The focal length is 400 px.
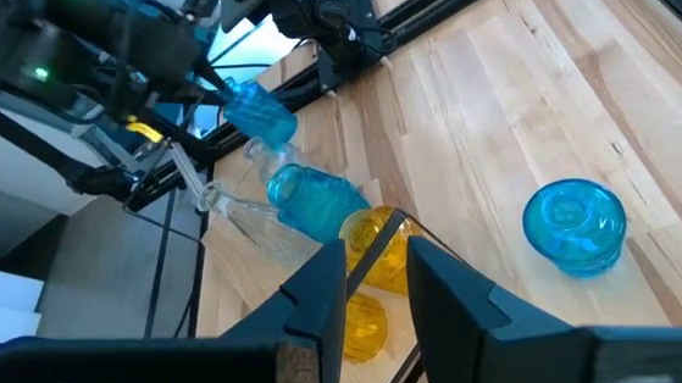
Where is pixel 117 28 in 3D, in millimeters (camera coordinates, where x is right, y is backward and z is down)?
(-218, -379, -159)

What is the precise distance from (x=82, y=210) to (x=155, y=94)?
12.742ft

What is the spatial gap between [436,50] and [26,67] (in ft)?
1.624

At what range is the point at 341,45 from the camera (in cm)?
62.8

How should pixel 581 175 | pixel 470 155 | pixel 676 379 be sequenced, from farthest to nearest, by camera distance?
pixel 470 155 → pixel 581 175 → pixel 676 379

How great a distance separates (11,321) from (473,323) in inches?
158.35

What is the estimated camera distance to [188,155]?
2.606 ft

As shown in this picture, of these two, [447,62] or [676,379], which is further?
[447,62]

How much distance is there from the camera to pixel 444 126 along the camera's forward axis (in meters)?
0.517

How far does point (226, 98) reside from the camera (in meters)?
0.492

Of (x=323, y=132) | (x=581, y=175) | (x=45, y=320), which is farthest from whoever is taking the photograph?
(x=45, y=320)

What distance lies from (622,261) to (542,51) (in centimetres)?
26.7

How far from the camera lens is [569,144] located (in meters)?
0.411

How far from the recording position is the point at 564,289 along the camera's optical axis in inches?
14.09

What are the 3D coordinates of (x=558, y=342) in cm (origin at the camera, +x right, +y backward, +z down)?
(2.4, -4.3, 1.6)

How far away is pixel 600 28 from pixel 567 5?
0.062 meters

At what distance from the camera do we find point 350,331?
0.365m

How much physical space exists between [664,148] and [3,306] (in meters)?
4.058

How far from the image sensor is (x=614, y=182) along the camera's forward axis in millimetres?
371

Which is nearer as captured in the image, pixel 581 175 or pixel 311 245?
pixel 581 175

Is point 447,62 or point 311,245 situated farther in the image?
point 447,62

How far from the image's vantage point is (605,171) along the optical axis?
14.92 inches

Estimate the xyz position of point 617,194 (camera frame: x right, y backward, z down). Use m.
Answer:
(0.255, -0.364, 0.003)
